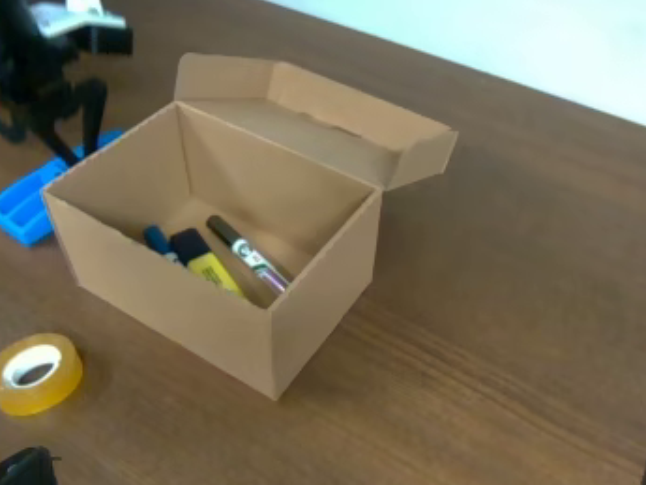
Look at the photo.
Prompt: Tell me: pixel (362, 472) or pixel (30, 272), which is nearer the camera?
Response: Pixel (362, 472), I think.

Prompt: Tell me: pixel (390, 132) or pixel (328, 218), which is nearer the camera?
Response: Pixel (328, 218), I think.

Prompt: Tell me: pixel (454, 478) or pixel (407, 339), which is nearer the camera?
Response: Pixel (454, 478), I think.

Prompt: Report the point-to-point distance between pixel (454, 478) and pixel (480, 311).
Response: Around 14.2 cm, point to point.

